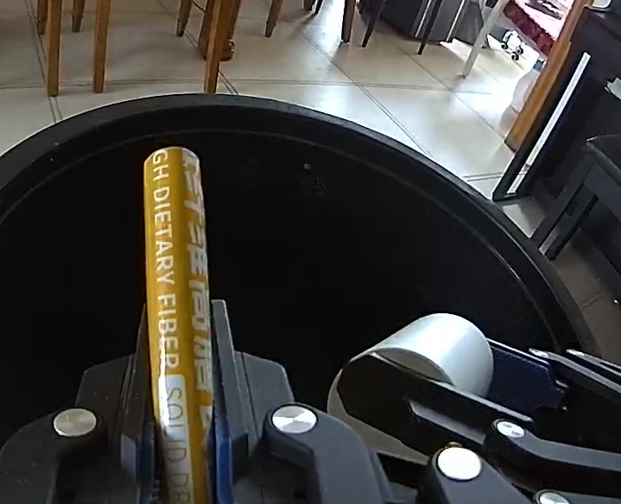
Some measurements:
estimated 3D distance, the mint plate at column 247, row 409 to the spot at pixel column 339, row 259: Not in frame.
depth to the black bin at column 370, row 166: 11.2 inches.
